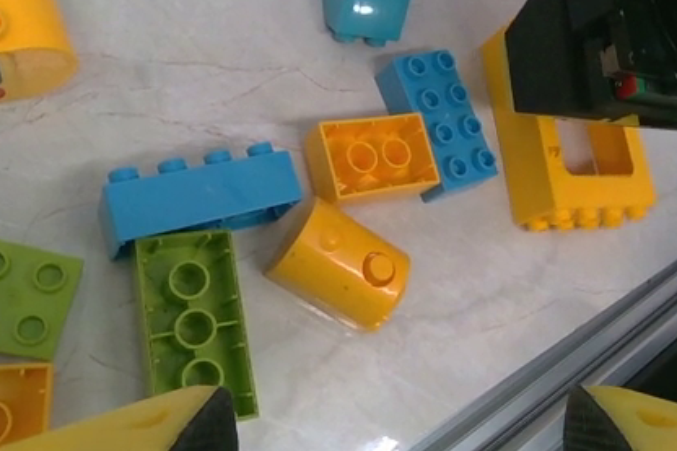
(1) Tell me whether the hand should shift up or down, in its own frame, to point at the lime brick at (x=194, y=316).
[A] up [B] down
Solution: B
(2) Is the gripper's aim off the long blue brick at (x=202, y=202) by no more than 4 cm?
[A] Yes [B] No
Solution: B
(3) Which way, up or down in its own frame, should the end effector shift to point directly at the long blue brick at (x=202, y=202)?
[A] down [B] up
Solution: A
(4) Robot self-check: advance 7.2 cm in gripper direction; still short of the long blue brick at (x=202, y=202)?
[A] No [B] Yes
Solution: B
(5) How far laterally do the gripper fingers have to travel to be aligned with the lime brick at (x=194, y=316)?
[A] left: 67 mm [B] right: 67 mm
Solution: A
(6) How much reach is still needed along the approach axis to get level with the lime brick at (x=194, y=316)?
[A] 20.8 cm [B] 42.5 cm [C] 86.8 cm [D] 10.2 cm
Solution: D
